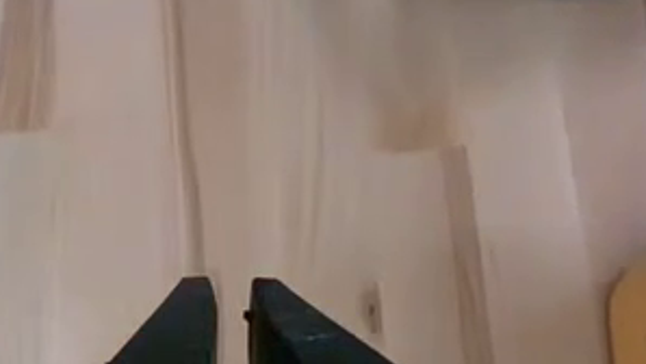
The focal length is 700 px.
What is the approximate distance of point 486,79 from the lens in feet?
1.08

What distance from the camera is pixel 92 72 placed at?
296 millimetres

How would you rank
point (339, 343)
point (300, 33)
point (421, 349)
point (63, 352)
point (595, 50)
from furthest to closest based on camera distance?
point (595, 50)
point (300, 33)
point (421, 349)
point (63, 352)
point (339, 343)

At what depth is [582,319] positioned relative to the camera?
31.4 centimetres

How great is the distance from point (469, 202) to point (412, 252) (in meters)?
0.03

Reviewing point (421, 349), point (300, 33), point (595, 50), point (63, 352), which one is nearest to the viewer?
point (63, 352)

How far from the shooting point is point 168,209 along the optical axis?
0.952ft

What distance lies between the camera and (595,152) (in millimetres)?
331

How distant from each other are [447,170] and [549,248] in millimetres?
52

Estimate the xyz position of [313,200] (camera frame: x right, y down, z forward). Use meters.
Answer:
(-0.005, 0.008, 0.303)

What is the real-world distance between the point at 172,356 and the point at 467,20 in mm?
285

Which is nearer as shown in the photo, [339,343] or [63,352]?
[339,343]

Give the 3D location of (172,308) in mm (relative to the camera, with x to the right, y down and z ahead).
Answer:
(-20, 17, 92)

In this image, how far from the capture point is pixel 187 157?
0.30 meters

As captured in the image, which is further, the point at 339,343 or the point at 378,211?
the point at 378,211

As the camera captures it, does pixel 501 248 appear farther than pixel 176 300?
Yes

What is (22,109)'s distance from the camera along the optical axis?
11.31 inches

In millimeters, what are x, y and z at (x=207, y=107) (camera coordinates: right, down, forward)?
(-50, -32, 303)

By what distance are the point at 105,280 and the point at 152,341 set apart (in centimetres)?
21.2

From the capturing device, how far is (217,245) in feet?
0.95

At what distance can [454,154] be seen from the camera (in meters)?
0.32

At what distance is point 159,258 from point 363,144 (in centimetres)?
10.0
